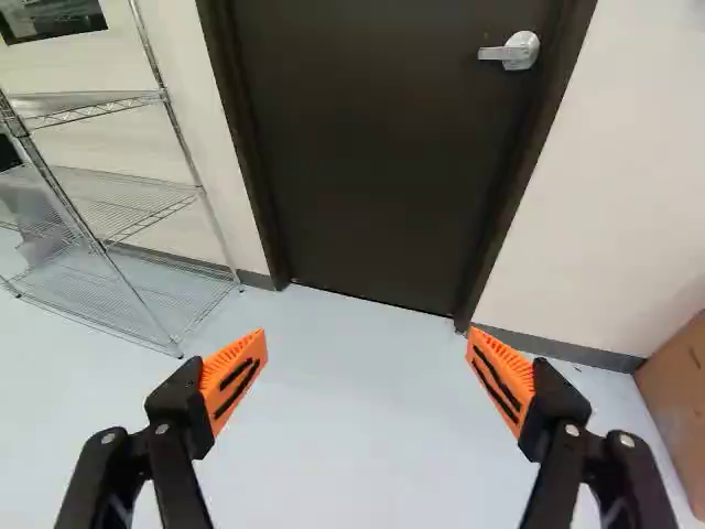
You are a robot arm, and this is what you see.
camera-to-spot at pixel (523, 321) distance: 1080 millimetres.
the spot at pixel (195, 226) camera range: 1276 millimetres.
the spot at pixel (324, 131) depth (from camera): 908 millimetres.
